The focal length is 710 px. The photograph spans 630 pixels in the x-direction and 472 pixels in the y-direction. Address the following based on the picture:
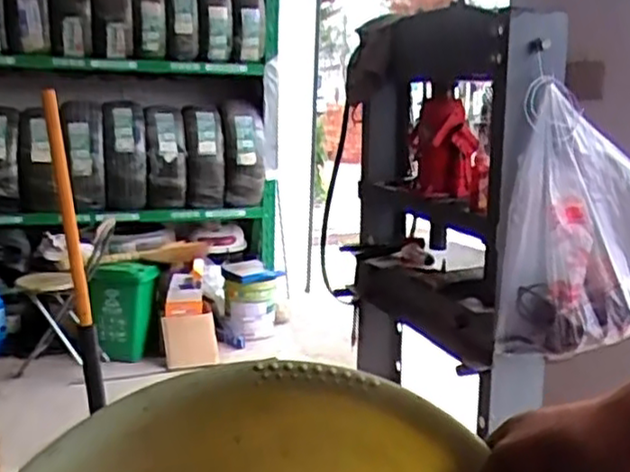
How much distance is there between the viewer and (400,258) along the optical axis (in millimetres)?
1665

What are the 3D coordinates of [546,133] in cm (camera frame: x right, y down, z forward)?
(40.7, -18.0, 125.6)

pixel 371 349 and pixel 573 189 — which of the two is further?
pixel 371 349

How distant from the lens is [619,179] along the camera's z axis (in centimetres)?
126.5

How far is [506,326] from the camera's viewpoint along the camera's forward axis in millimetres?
1292

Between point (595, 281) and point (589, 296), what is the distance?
0.031 meters

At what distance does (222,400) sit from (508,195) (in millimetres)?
883

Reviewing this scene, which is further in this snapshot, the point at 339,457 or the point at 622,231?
the point at 622,231

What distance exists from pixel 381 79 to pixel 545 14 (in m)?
0.527

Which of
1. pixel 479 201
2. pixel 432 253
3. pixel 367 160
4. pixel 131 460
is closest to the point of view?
pixel 131 460

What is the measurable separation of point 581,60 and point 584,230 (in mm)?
487

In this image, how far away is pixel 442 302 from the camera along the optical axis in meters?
1.407

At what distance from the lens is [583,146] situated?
124.5cm

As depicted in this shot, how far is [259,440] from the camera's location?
21.44 inches

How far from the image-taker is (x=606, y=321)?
1261 mm

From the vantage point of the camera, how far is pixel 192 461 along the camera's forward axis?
0.537 meters

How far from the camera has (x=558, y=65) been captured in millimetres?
1273

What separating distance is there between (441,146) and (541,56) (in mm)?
345

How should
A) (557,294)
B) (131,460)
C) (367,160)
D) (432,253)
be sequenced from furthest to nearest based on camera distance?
(367,160), (432,253), (557,294), (131,460)

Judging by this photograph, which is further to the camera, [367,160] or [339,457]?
[367,160]

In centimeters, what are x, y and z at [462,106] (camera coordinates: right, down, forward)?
(32.1, -28.1, 155.1)

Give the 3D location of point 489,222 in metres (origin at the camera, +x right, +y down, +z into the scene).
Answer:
(0.325, -0.026, 1.329)

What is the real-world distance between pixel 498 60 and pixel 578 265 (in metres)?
0.391
